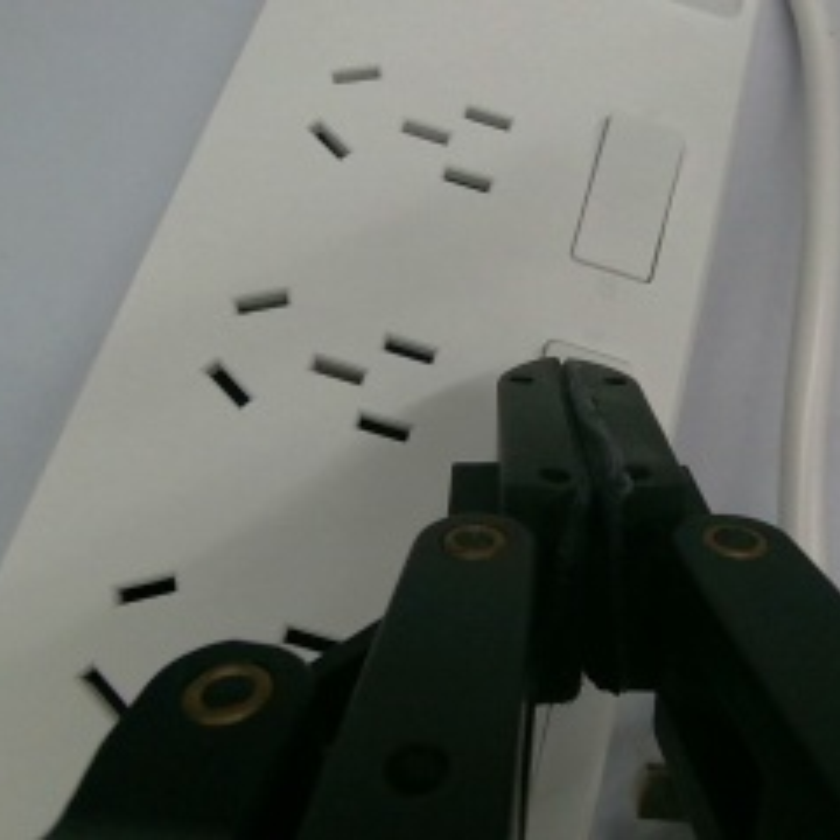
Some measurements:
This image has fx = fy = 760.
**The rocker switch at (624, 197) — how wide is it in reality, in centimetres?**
Around 1.4 cm

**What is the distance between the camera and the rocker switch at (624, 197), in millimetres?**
Around 128 mm

